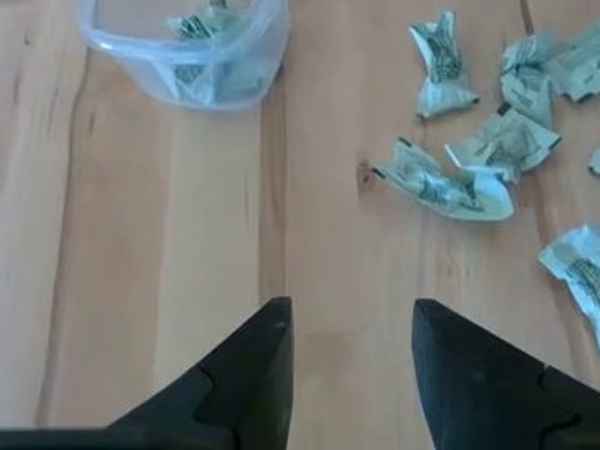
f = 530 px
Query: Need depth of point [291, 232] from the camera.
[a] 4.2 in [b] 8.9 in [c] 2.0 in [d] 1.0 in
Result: [b]
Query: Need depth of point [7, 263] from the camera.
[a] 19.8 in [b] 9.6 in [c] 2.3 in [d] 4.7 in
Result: [b]
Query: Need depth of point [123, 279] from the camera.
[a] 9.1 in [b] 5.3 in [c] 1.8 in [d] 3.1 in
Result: [a]
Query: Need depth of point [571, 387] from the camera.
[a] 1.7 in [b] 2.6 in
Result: [b]
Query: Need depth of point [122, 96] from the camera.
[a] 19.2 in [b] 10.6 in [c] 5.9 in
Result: [b]
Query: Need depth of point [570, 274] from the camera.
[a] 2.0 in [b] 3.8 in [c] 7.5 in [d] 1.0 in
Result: [c]
